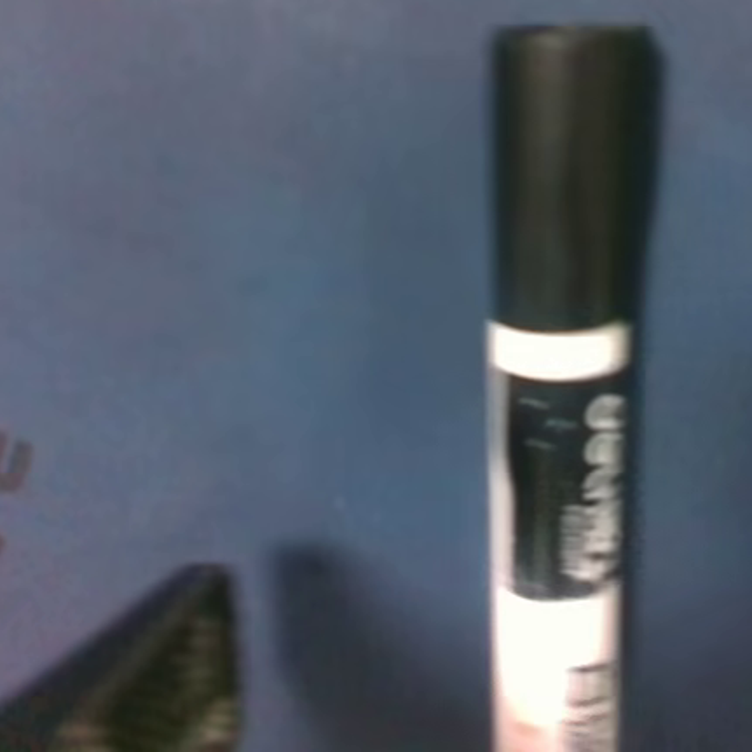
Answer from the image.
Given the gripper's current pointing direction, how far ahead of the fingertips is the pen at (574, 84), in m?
0.008 m
